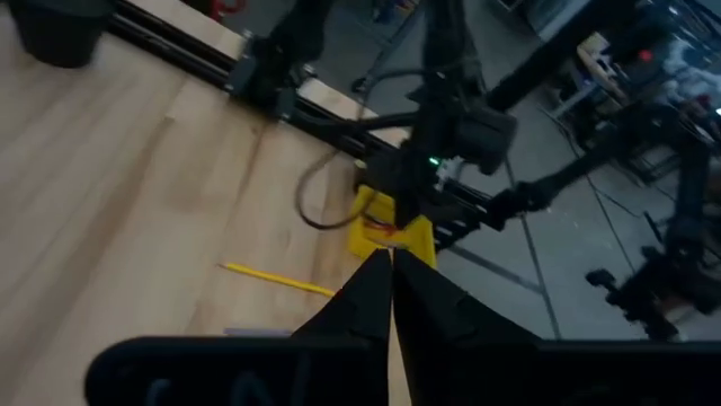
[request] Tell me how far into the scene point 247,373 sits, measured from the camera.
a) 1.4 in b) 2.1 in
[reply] a
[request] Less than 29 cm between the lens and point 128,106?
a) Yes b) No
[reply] b
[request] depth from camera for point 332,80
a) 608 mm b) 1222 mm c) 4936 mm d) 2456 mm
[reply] d
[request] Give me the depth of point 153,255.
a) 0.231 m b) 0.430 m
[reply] b
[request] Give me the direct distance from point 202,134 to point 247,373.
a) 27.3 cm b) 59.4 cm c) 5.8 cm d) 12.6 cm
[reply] b
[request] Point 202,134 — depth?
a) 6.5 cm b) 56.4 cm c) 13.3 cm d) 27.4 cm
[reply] b
